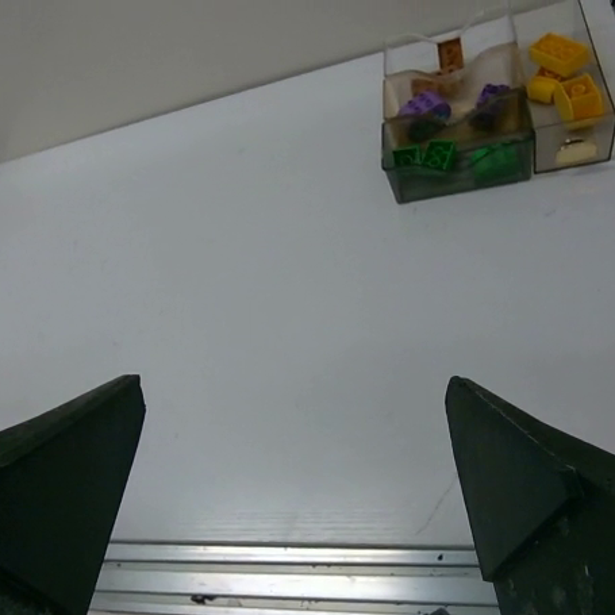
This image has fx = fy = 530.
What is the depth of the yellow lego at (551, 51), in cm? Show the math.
Physical span ≈ 6.6 cm
Edge pixels: (532, 44), (584, 64)
Span in pixels = √((584 - 532)² + (64 - 44)²) = 56 px
Distance from the camera = focal length × physical span / span in pixels = 530 × 6.6 / 56 = 62.5 cm
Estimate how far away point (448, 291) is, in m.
0.561
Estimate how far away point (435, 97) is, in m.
0.651
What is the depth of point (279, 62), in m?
0.839
